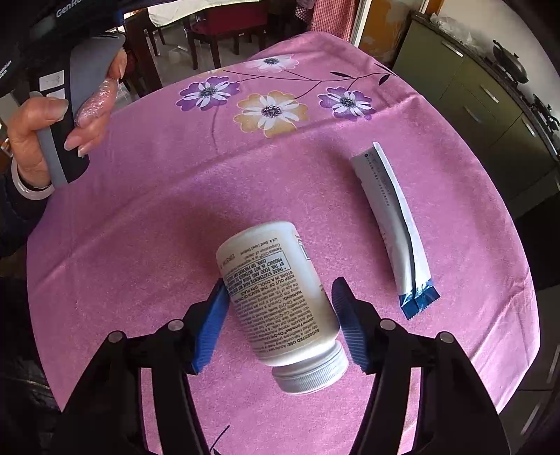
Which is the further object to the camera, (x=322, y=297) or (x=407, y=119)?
(x=407, y=119)

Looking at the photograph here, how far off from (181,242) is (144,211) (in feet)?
0.149

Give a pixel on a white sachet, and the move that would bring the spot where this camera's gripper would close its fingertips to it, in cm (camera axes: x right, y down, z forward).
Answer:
[395,228], offset (7.7, -3.8, -0.1)

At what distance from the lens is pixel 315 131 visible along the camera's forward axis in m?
0.178

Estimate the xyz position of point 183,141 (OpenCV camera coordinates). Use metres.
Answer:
(-0.085, -0.081, 0.171)

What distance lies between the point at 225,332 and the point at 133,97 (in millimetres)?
1854

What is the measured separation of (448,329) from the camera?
4.75 inches

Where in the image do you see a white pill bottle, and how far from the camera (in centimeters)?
[273, 266], 9.8 centimeters

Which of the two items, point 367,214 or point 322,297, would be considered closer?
point 322,297

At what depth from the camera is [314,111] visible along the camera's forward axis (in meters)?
0.189

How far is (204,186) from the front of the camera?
6.12 inches

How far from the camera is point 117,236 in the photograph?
0.455 feet

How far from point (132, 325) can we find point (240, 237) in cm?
10.8

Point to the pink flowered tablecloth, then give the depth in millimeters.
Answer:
(157, 210), 148 millimeters

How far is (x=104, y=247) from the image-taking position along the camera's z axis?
0.135 m

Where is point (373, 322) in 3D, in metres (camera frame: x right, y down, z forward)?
(0.039, 0.037, 0.076)

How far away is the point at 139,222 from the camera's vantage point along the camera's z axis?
0.144 meters

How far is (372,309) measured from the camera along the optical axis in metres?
0.083

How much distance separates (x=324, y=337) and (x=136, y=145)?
227mm
